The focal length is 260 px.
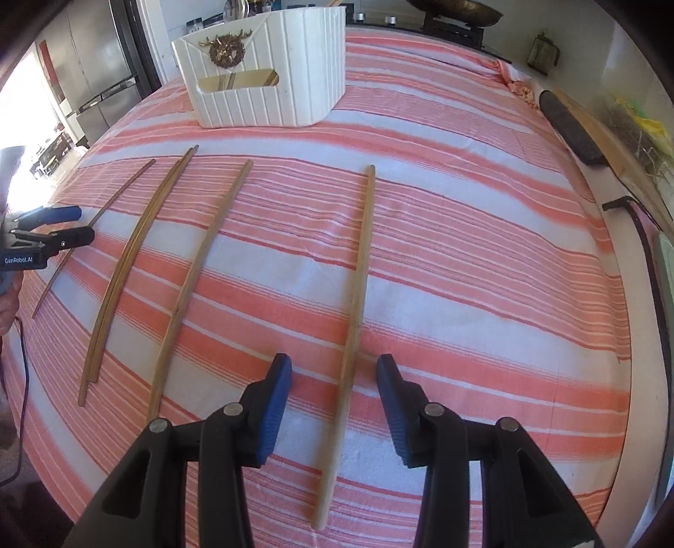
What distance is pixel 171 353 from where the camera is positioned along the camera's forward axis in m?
0.126

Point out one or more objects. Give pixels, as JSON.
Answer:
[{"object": "dark pan", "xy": [458, 10]}, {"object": "steel fridge", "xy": [97, 80]}]

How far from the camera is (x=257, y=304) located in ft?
0.457

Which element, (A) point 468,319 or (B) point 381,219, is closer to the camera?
(A) point 468,319

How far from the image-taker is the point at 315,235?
6.22 inches

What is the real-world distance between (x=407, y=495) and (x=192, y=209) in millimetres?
231

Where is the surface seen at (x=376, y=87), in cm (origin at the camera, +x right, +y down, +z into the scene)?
(5.9, -27.1, 26.0)

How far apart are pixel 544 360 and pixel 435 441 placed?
115 millimetres

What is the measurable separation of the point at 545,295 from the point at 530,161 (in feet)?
0.564

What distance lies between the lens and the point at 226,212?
16.8cm

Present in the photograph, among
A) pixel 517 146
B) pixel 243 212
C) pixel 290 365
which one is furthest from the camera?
pixel 517 146

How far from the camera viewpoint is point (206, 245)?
156 mm

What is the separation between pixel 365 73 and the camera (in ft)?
0.941

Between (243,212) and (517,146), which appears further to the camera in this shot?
(517,146)

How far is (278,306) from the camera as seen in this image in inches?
5.45

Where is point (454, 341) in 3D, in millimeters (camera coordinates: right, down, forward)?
(66, 27, 128)

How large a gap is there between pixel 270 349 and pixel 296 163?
0.144 m

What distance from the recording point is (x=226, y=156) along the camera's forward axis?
19.9 cm
